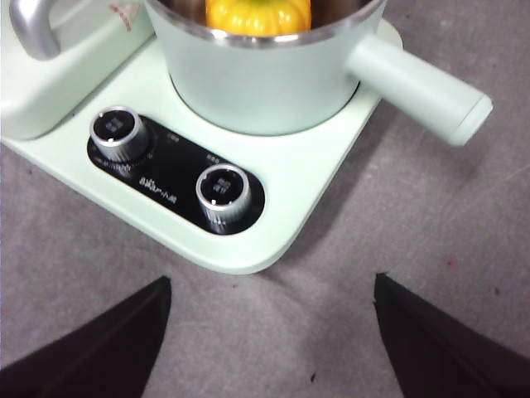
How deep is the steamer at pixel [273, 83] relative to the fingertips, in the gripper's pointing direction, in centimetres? ~12.7 cm
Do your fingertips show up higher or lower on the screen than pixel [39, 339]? higher
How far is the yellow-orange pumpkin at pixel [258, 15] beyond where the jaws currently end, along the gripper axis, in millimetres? ~179 mm
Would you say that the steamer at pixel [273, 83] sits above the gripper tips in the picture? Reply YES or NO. YES
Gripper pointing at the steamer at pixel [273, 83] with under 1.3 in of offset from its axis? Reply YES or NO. NO
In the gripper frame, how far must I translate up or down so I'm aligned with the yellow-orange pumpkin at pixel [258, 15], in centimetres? up by 9.6 cm
